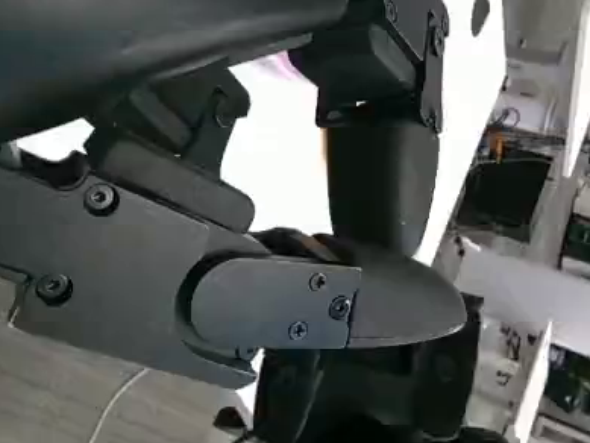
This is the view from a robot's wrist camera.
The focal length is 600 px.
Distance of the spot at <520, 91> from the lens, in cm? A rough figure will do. 239 cm
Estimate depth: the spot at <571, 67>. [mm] 1164 mm
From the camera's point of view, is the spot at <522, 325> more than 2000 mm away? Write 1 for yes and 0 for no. 1
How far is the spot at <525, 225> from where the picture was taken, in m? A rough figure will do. 2.33 m
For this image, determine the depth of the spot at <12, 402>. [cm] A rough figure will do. 114 cm
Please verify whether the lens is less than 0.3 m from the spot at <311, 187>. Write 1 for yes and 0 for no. 0
